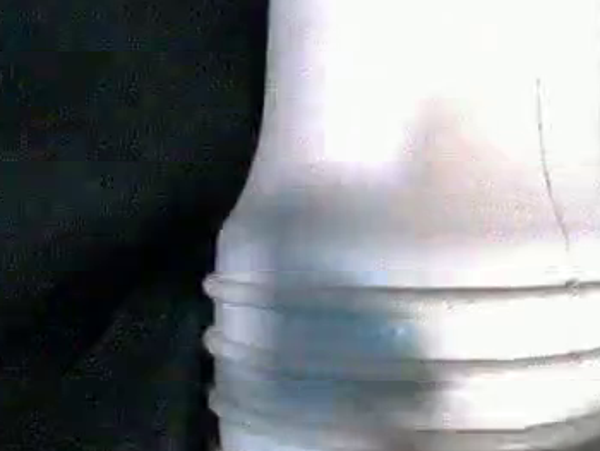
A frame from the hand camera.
### Report the depth value at the long tapered white leg near (x=439, y=62). In centimeters, please. Just the number.
7.0

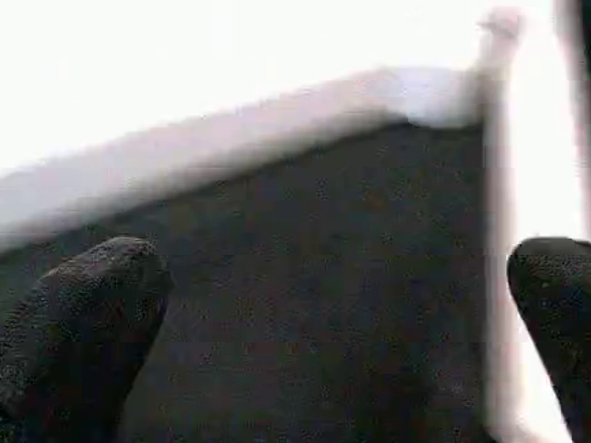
### Report the depth value at the spot at (x=30, y=341). In centimeters, please. Just the number.
6.9

